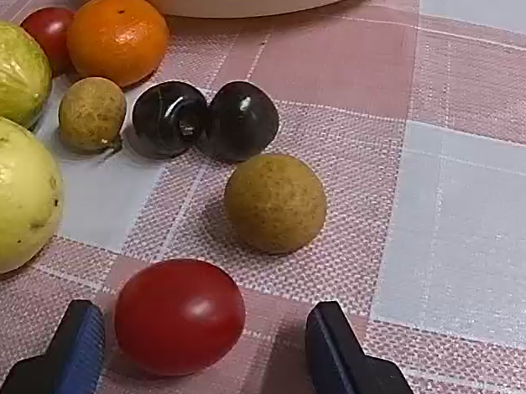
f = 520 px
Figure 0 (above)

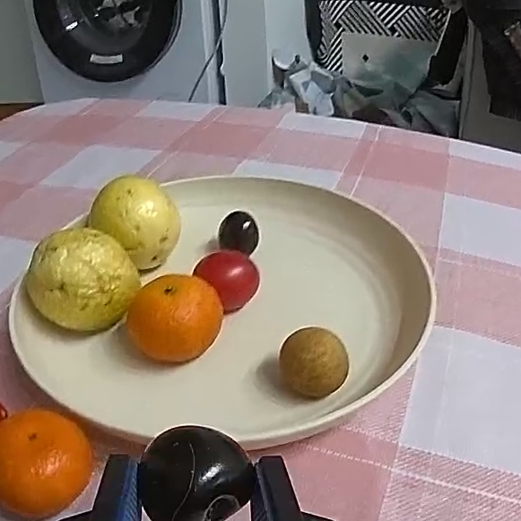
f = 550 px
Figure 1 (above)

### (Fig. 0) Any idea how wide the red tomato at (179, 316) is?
approximately 33 millimeters

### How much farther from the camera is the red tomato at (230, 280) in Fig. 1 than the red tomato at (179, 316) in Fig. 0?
138 millimeters

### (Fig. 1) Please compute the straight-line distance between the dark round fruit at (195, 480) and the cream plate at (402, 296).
approximately 181 millimeters

